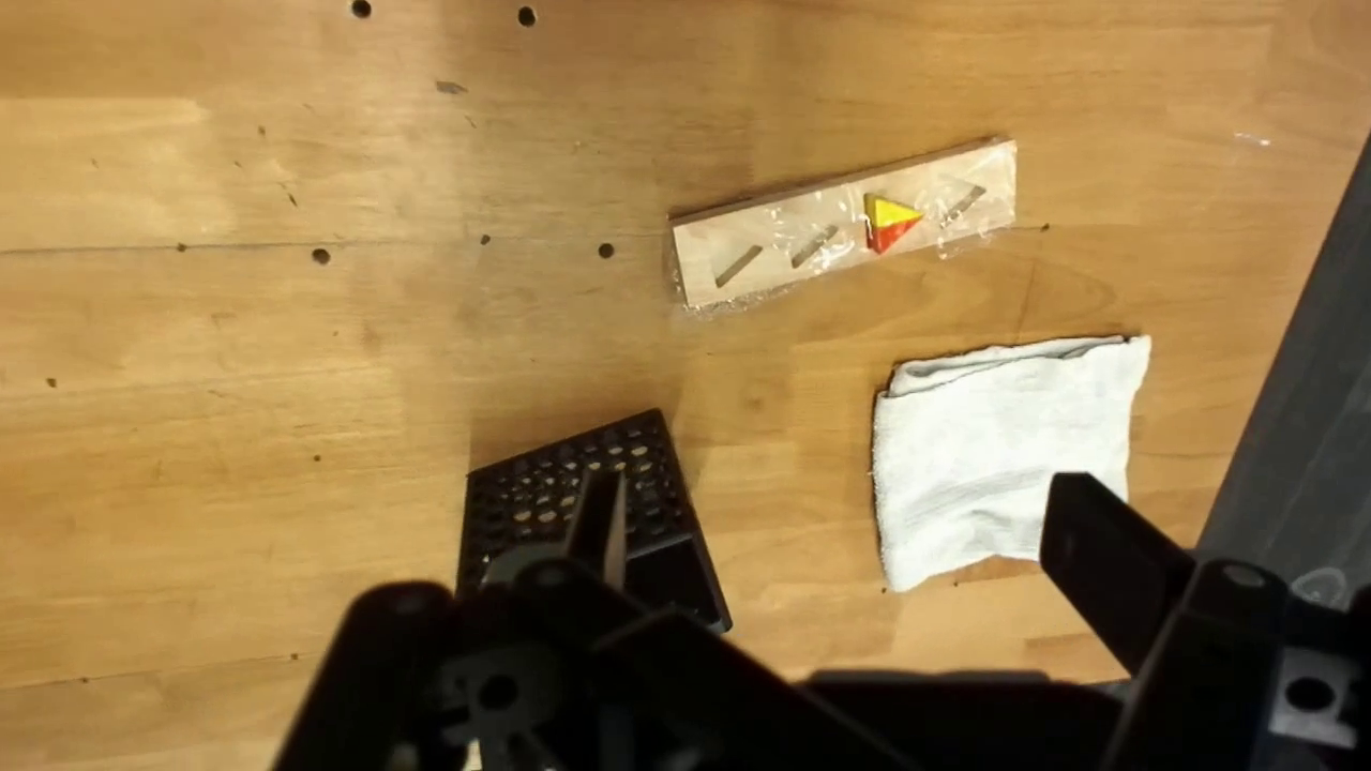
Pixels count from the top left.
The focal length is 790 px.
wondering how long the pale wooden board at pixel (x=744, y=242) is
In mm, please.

~217 millimeters

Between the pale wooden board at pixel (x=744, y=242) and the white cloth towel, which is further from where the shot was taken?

The white cloth towel

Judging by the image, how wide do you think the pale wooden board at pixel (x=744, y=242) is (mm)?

~56 millimeters

